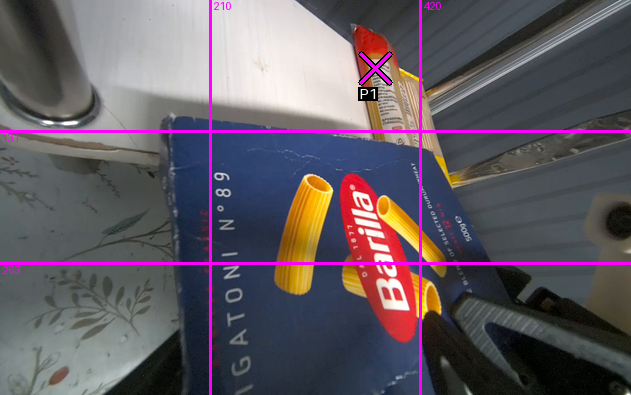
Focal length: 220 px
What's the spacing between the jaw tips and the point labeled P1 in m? Around 0.300 m
